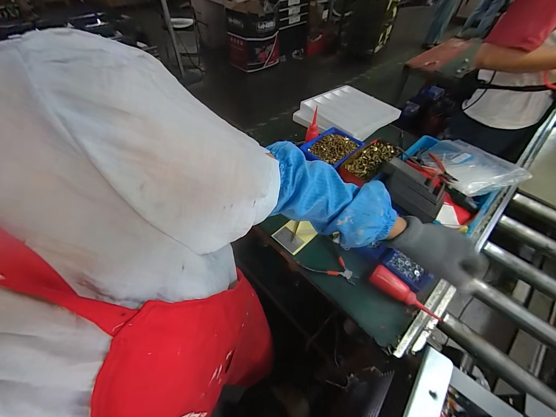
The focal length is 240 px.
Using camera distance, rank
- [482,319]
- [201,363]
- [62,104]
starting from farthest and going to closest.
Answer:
[482,319]
[201,363]
[62,104]

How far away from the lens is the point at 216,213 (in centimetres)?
21.1

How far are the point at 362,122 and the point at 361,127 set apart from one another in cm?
4.4

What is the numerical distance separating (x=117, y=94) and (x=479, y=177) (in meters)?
0.919

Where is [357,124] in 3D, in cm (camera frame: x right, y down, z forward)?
(31.8, -33.8, 96.2)

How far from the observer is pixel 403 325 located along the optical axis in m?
0.535

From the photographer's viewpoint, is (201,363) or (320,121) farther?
(320,121)

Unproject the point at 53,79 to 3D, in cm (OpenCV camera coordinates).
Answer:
(-10.3, -6.0, 11.1)

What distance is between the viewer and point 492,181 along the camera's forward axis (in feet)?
2.336

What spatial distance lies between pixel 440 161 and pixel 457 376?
74.5 cm

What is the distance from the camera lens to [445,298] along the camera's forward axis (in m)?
0.605

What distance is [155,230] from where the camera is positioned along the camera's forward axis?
0.502 feet

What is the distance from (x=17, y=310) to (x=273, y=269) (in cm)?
103.2

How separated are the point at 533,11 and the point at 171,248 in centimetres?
121.8

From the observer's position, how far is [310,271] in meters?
0.616

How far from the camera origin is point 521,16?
2.507 feet

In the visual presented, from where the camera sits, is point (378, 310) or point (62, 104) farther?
point (378, 310)

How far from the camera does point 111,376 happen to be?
0.460 feet

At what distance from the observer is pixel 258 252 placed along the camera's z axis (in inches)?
44.72

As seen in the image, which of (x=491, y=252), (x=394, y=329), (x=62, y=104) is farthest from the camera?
(x=491, y=252)

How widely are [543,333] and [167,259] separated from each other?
0.867 metres

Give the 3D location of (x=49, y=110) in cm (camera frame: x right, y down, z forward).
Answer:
(-10.3, -4.4, 10.8)
